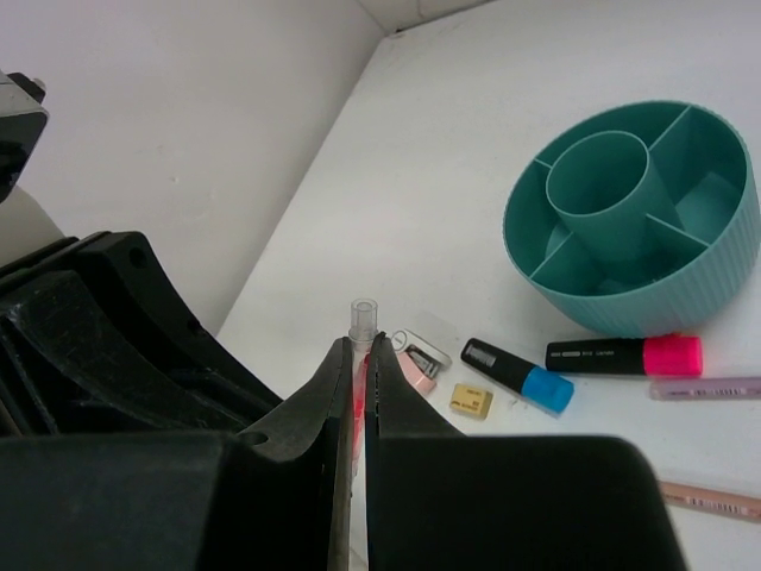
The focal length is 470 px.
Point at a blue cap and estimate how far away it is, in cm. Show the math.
Pixel: (545, 387)
Opposite edges: (539, 405), (554, 375)
Span in pixels = sqrt((554 - 539)**2 + (405 - 375)**2) = 34 px
Actual span ~ 2.5 cm
Depth = focal length * actual span / span in pixels = 470 * 2.5 / 34 = 34.6 cm
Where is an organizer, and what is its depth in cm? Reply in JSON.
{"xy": [633, 223], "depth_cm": 27.7}
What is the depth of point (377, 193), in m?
0.647
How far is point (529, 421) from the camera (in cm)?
36.7
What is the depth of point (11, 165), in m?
0.133
